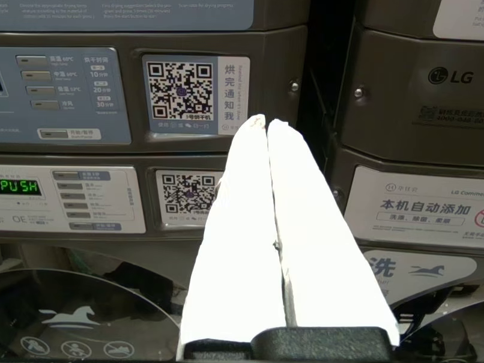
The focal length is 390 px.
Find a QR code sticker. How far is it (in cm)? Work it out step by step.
Location: (180, 80)
Opposite edges: (149, 91), (213, 91)
Apparent span = 213 - 149 = 64 px
Actual span ≈ 6.2 cm
Depth = focal length × actual span / apparent span = 390 × 6.2 / 64 = 37.8 cm
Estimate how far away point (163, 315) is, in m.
0.627
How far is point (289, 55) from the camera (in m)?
0.378
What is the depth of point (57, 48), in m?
0.352
